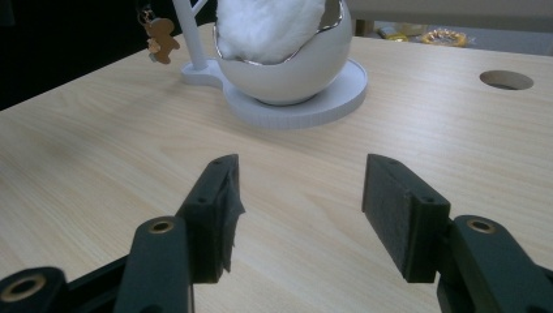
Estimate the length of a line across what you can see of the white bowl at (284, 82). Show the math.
True size ≈ 11.4 cm
Edge pixels: (238, 87), (351, 34)
Size in the image = sqrt((351 - 238)^2 + (87 - 34)^2) = 125 px
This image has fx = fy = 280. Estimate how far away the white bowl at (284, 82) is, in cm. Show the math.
Depth = focal length * true size / size in the image = 280 * 11.4 / 125 = 25.5 cm
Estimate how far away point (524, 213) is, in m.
0.185
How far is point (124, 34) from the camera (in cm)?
62.1
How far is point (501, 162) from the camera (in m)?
0.220
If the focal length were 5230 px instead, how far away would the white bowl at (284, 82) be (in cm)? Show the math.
Depth = focal length * true size / size in the image = 5230 * 11.4 / 125 = 477.0 cm
